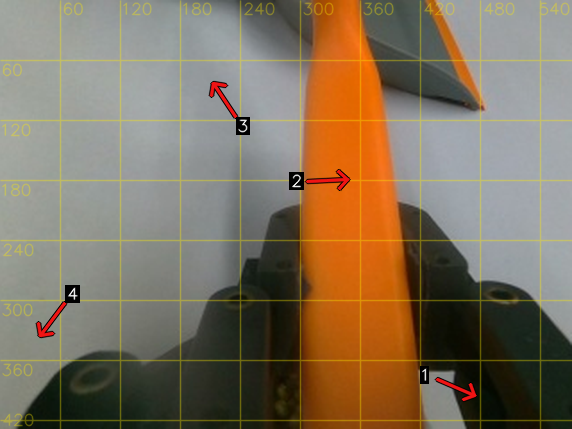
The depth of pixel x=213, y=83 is 8.1 inches.
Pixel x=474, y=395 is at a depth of 2.5 inches.
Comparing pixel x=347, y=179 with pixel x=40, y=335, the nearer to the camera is pixel x=347, y=179.
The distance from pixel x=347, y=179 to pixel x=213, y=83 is 5.6 inches.
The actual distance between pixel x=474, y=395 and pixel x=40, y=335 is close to 4.7 inches.
